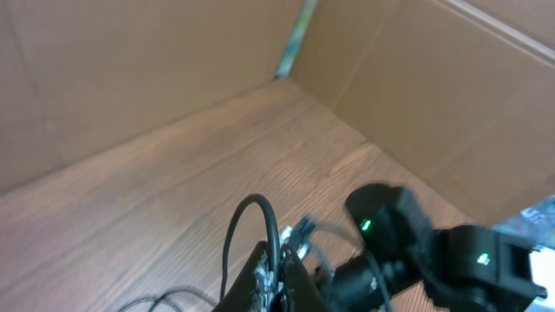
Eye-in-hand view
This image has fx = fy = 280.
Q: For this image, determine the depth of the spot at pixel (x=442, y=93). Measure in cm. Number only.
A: 75.8
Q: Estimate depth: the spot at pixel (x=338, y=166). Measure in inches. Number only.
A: 32.6
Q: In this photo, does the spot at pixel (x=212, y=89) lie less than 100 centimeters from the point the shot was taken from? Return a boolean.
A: true
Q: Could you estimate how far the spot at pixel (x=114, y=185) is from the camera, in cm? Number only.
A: 57.6
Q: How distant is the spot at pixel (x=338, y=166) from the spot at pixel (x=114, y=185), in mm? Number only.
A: 573
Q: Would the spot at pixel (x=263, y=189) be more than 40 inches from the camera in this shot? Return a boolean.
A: false
